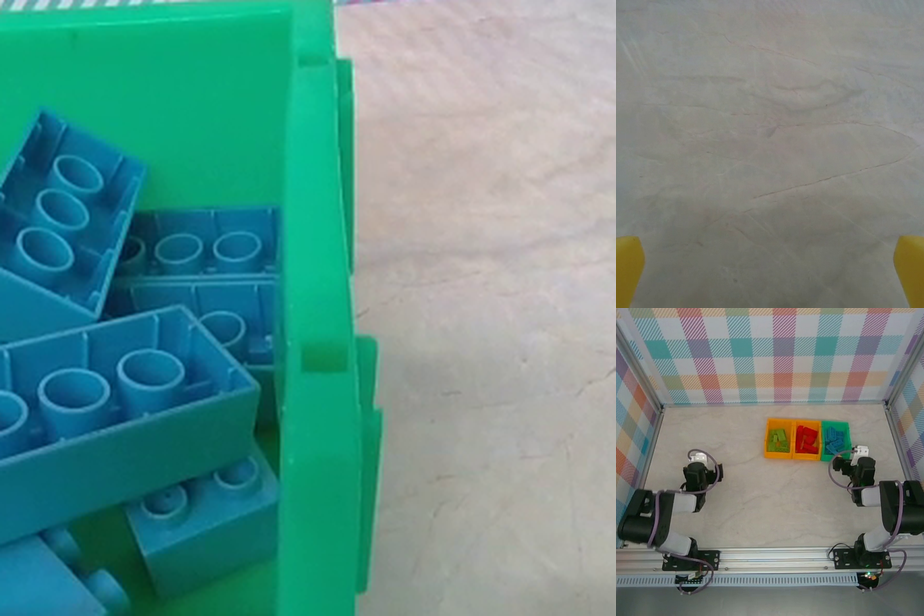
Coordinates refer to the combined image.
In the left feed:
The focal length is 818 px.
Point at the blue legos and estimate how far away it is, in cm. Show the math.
Position in the image: (60, 409)
Edges: (51, 334), (95, 510)
Size in pixels = √((95 - 51)² + (510 - 334)²) = 181 px
Actual size ≈ 3.5 cm
Depth = focal length × actual size / size in pixels = 818 × 3.5 / 181 = 15.8 cm
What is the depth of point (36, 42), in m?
0.197
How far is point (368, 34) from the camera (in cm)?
35.1
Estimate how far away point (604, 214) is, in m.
0.258
